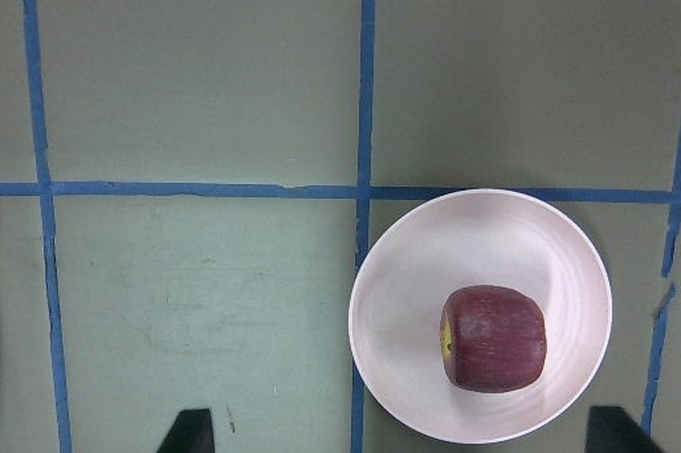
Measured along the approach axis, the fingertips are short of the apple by 248 millimetres.
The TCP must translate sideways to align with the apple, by 74 millimetres right.
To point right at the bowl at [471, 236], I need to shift 70 millimetres right and 1 millimetre up.
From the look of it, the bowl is 472 millimetres from the camera.
